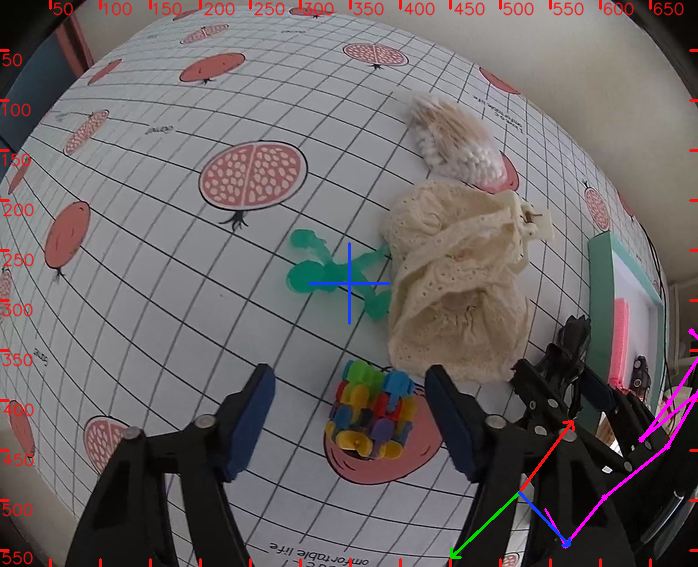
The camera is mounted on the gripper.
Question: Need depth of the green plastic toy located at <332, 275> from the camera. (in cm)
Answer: Approximately 12.7 cm

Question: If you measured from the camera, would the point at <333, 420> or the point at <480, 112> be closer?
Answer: The point at <333, 420>

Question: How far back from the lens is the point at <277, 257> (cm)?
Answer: Approximately 14.6 cm

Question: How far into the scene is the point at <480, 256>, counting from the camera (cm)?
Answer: Approximately 11.4 cm

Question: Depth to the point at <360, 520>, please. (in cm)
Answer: Approximately 12.3 cm

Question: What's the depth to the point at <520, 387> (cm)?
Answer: Approximately 13.4 cm

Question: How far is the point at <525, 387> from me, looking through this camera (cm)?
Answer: Approximately 13.0 cm

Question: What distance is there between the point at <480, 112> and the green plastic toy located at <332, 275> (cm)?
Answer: Approximately 24.5 cm

